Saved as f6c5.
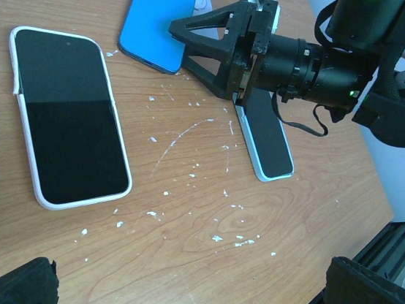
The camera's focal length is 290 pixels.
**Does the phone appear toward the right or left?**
left

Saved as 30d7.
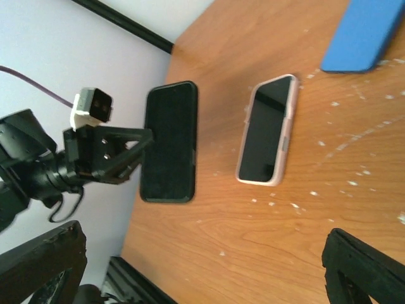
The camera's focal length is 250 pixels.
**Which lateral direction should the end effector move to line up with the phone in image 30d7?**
right

